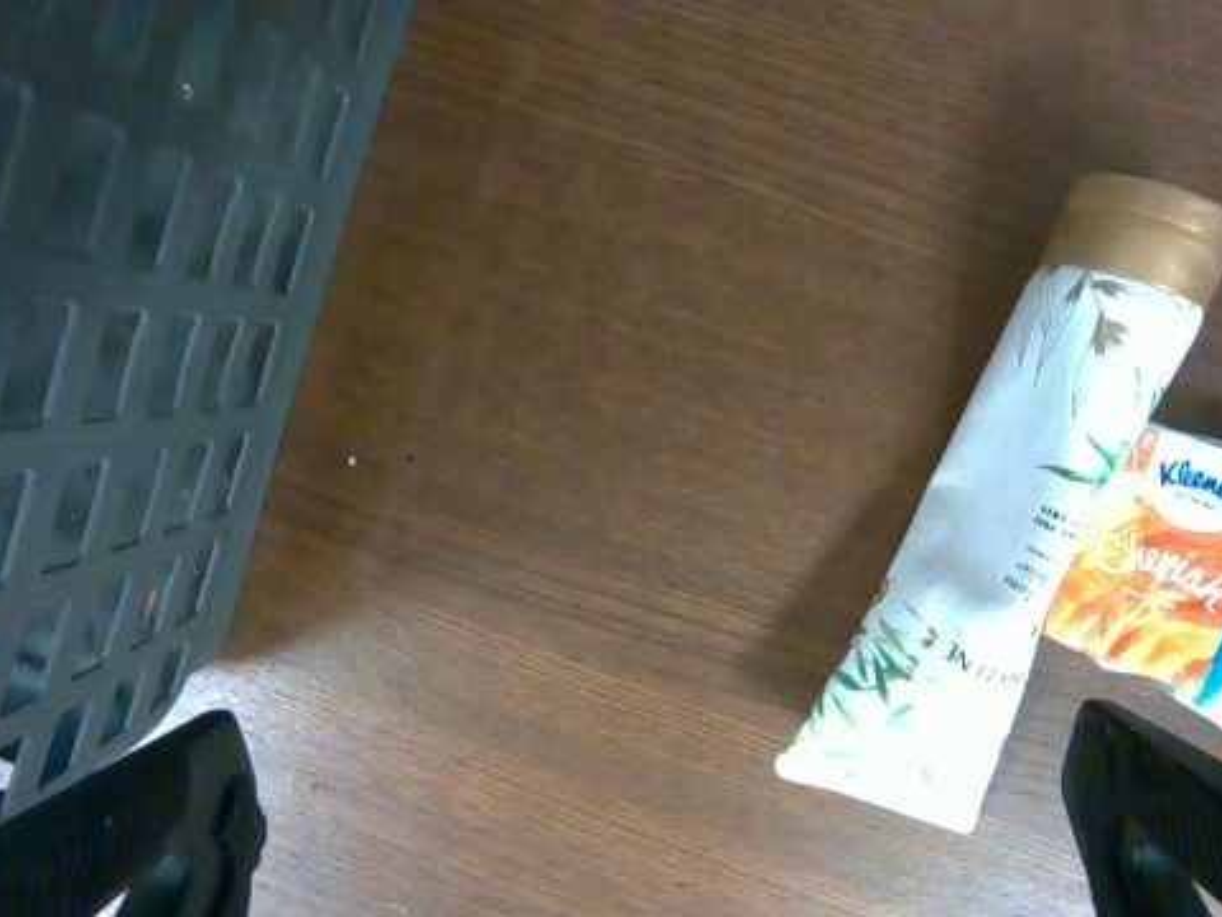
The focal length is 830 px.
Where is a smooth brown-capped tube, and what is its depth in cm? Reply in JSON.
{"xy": [1139, 230], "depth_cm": 23.1}
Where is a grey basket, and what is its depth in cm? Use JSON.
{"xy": [110, 149], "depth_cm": 16.4}
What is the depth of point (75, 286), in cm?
16.7
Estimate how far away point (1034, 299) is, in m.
0.25
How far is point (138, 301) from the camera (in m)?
0.19
